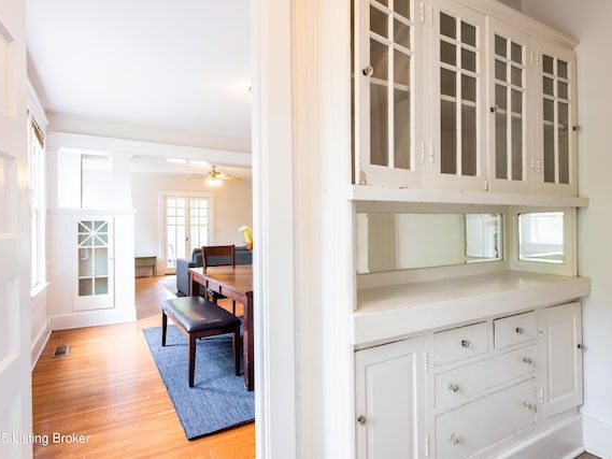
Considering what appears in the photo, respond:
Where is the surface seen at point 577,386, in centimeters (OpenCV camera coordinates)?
(143, 83, 178)

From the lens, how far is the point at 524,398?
158cm

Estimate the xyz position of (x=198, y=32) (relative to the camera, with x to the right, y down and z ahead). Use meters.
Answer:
(-0.73, -1.34, 2.35)

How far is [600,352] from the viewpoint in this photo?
1.75 m

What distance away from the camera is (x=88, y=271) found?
415 centimetres

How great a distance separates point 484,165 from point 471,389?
958mm

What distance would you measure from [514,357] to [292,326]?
1098 mm

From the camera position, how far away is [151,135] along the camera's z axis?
176 inches

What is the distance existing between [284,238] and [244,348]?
5.40 ft

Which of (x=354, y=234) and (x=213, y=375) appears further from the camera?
(x=213, y=375)

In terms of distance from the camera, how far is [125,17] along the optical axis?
85.7 inches

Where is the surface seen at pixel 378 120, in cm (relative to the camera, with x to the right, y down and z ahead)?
(26, -39, 121)

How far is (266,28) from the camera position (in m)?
1.16

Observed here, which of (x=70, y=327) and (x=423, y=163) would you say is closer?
(x=423, y=163)

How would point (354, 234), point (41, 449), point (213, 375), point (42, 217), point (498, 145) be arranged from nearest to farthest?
point (354, 234) → point (498, 145) → point (41, 449) → point (213, 375) → point (42, 217)

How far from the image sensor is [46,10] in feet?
6.94

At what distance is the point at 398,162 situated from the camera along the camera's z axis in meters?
1.26

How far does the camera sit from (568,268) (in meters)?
1.83

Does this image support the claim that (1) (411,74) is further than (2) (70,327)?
No

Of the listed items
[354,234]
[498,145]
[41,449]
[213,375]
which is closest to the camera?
[354,234]

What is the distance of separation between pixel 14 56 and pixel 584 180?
241 centimetres

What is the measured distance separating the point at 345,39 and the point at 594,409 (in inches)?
86.5

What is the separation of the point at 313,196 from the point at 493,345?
1.04 metres
